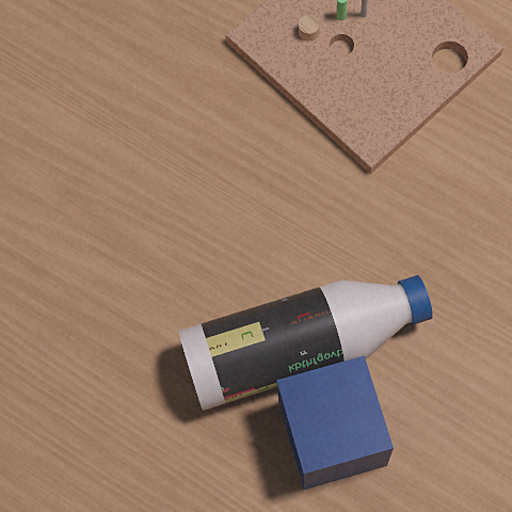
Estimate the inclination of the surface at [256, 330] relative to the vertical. 79°.
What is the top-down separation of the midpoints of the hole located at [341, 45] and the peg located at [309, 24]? 2.6 centimeters.
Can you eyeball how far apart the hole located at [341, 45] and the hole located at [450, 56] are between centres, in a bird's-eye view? 7.8 centimeters.
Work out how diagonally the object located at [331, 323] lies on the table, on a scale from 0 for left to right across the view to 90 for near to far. 17°.
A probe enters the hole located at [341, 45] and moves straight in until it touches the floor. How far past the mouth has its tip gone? 0.9 centimeters.
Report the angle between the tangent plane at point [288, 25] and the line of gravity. 90°.
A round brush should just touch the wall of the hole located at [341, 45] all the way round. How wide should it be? 1.8 centimeters.
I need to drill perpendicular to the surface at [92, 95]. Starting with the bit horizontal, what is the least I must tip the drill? 90°.
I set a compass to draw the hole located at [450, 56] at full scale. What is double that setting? 2.6 centimeters.
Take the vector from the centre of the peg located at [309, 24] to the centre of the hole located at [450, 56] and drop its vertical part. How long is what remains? 10.3 centimeters.
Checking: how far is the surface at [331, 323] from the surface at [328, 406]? 5.5 centimeters.
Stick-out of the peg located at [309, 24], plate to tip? 1.1 centimeters.
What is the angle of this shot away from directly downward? 20°.
